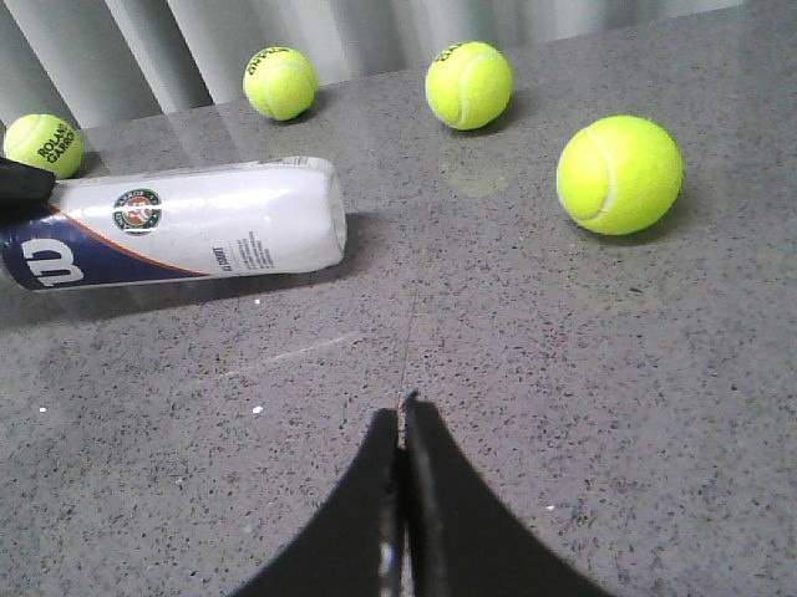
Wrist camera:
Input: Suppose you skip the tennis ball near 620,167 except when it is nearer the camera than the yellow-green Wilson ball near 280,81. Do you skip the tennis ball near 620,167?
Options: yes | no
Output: no
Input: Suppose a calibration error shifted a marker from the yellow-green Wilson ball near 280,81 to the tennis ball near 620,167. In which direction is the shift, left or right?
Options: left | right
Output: right
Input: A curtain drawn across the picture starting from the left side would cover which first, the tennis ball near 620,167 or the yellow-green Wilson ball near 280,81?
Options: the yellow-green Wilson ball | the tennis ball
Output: the yellow-green Wilson ball
